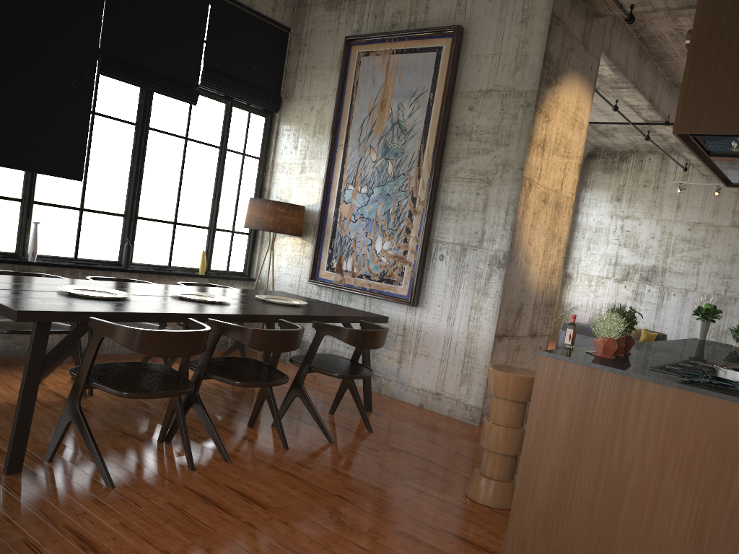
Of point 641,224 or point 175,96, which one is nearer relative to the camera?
point 175,96

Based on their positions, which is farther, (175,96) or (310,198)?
(310,198)

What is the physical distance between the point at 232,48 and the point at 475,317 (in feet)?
14.8

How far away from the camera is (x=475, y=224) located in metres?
6.86

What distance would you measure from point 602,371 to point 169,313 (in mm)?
2908

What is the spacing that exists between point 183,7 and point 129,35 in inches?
31.9

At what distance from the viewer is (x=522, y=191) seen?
6.61m

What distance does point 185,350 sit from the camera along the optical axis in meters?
4.05

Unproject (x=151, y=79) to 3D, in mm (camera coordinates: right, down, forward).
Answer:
(-2429, -2434, 7141)

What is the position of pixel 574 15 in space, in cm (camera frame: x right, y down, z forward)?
(219, -301, 683)

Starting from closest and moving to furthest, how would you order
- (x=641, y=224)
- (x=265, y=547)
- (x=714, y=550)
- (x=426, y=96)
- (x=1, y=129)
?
1. (x=714, y=550)
2. (x=265, y=547)
3. (x=1, y=129)
4. (x=426, y=96)
5. (x=641, y=224)

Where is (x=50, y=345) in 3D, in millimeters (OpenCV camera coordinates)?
(-3387, 506, 6799)

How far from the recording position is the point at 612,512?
3354 mm

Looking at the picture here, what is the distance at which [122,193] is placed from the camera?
23.8 feet

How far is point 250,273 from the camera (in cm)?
893

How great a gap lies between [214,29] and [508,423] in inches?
234

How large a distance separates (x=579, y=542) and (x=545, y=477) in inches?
14.5

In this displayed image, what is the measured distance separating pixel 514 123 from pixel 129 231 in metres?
4.45

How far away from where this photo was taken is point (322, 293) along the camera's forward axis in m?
8.17

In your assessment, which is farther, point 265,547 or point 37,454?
point 37,454

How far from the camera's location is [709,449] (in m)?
3.09

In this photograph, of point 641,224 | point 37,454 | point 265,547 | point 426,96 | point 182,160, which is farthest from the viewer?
point 641,224

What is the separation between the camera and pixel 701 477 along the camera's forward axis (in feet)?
10.2
